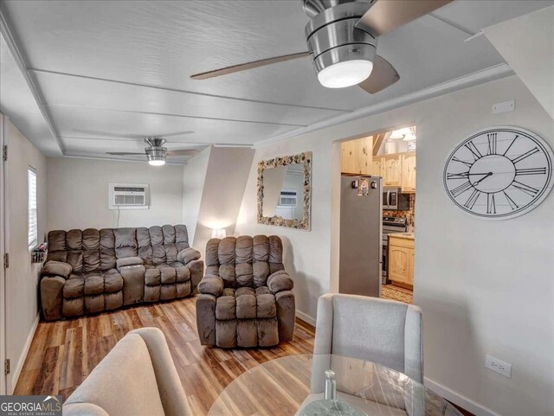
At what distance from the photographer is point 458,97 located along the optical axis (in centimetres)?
209

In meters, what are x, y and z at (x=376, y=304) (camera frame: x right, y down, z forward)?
(0.61, 0.59, 1.75)

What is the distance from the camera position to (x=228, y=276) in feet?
11.4

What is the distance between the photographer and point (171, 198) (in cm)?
566

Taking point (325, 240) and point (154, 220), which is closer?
point (325, 240)

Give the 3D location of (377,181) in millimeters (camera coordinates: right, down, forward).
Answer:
(1316, -350, 3736)

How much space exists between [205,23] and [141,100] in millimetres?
1252

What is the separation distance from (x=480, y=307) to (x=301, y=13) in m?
2.14

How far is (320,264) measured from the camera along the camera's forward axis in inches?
130

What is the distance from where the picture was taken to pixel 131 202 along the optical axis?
17.3 ft

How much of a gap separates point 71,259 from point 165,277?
4.61 feet

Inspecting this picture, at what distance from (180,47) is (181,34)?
0.40 ft

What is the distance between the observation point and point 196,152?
3660 millimetres

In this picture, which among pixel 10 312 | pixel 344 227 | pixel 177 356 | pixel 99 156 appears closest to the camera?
pixel 10 312

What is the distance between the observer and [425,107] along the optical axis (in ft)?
7.52

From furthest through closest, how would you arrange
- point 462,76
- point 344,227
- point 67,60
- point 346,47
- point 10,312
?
1. point 344,227
2. point 10,312
3. point 462,76
4. point 67,60
5. point 346,47

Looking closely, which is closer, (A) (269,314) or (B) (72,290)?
(A) (269,314)

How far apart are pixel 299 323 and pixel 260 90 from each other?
275 cm

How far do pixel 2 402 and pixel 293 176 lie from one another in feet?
10.3

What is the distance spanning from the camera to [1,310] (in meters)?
2.00

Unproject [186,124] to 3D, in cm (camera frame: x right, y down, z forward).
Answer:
(-95, -88, 301)

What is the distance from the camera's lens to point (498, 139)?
6.11ft

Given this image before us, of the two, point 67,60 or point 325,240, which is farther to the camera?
point 325,240
